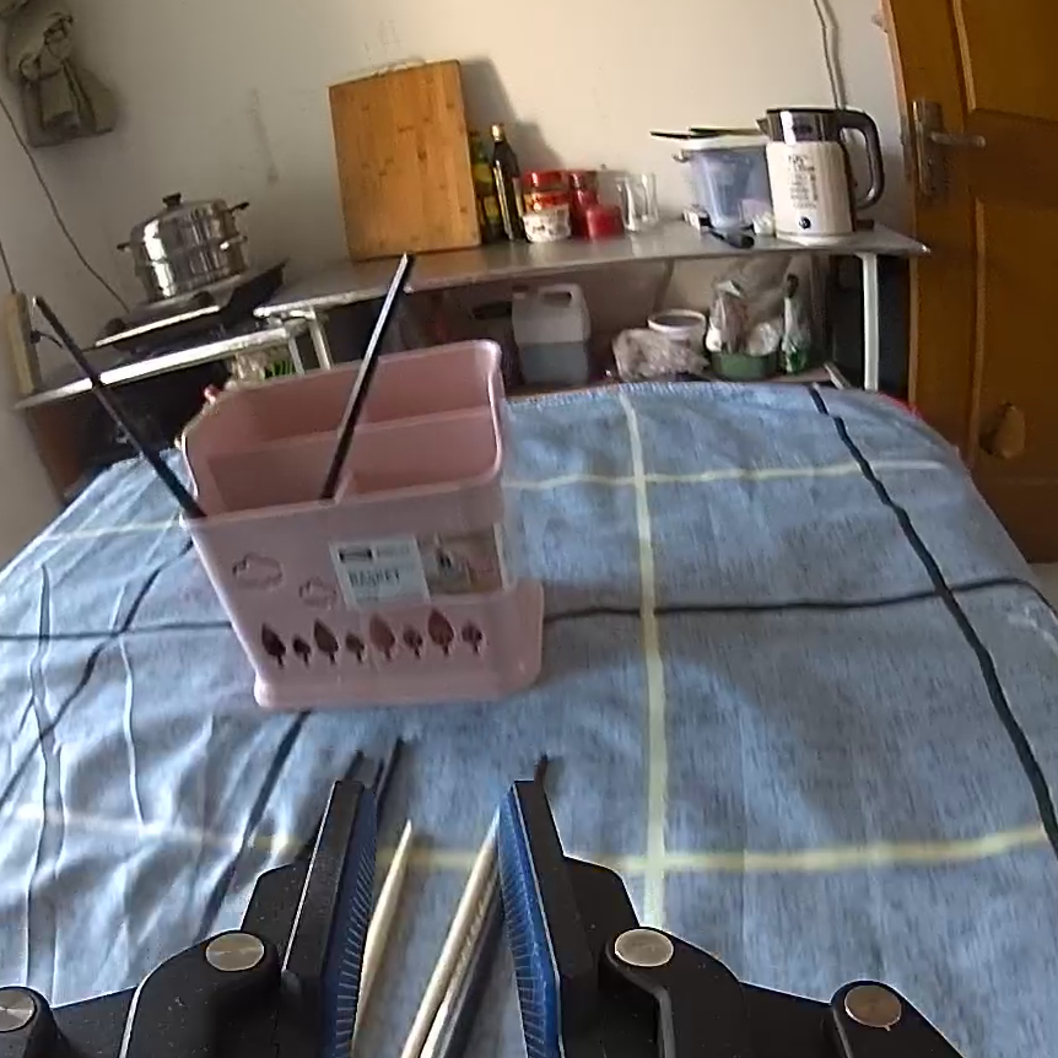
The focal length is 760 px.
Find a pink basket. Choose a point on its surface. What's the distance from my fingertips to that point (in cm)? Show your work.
Where the fingertips would meet: pixel (436, 825), depth ≈ 12.9 cm
Pink basket: pixel (384, 593), depth ≈ 33.1 cm
Forward = object depth - fingertip depth = 33.1 - 12.9 = 20.2 cm
Right of the fingertips ≈ -2.1 cm
Down from the fingertips ≈ -4.7 cm
Straight-line distance = sqrt(forward^2 + right^2 + down^2) = sqrt(20.2^2 + (-2.1)^2 + (-4.7)^2) = 20.8 cm
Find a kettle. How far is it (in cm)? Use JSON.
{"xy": [814, 177], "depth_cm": 95.0}
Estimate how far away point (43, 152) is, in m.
1.422
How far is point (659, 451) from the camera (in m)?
0.522
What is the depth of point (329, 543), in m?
0.318
